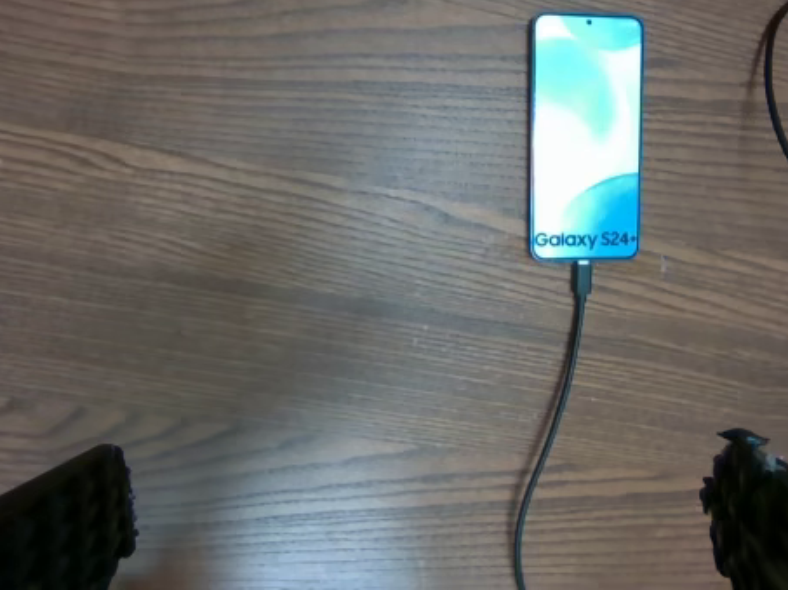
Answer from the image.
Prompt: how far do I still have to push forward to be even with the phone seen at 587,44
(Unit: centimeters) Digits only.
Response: 31.9

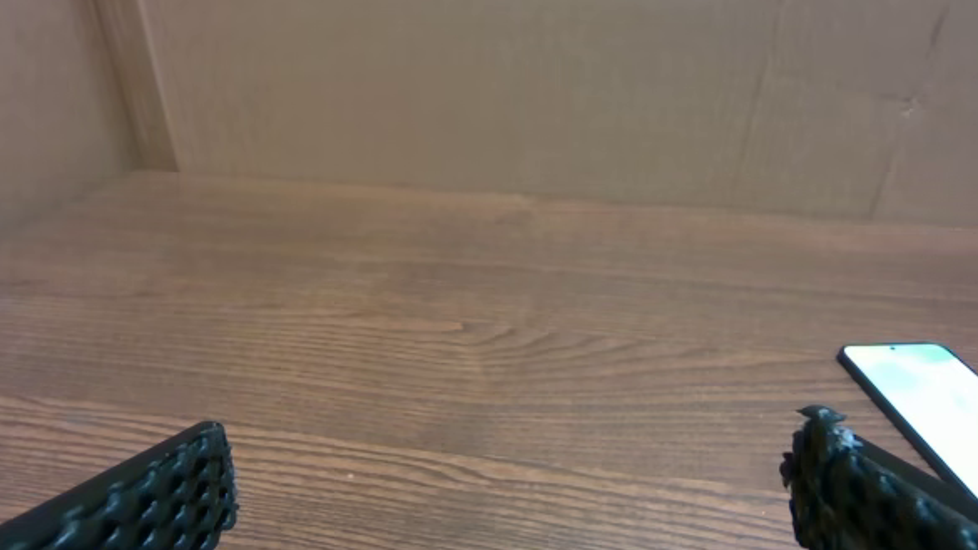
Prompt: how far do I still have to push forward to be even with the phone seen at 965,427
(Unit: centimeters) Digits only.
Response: 16.9

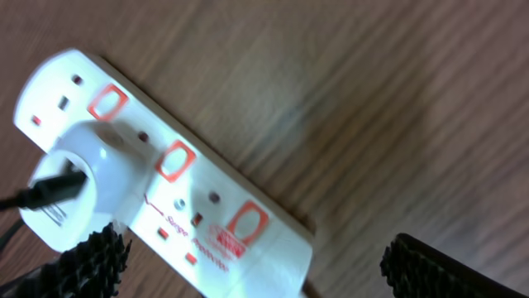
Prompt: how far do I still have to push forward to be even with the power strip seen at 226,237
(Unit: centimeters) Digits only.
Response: 4.2

